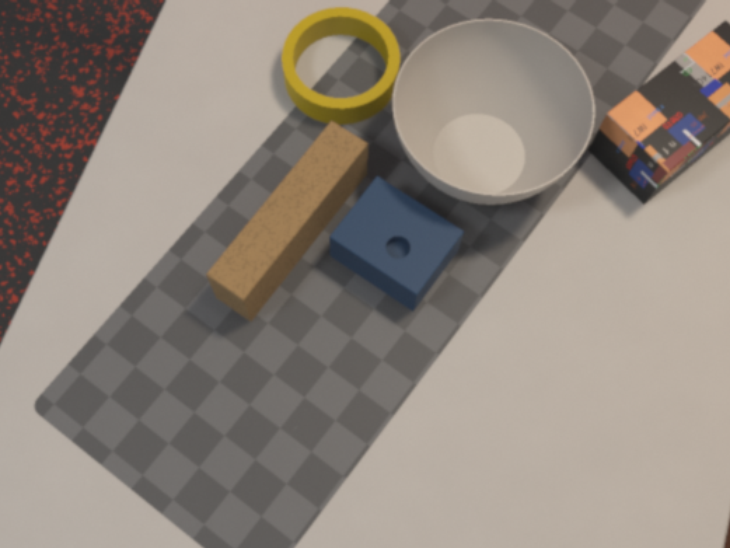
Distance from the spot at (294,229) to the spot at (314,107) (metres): 0.123
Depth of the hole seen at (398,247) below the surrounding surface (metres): 0.011
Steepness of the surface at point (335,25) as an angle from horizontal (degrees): 90
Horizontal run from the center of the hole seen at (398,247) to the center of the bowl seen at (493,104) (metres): 0.116
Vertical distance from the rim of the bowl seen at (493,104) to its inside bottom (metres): 0.071
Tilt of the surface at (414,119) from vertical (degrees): 30
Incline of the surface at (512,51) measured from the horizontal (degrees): 69
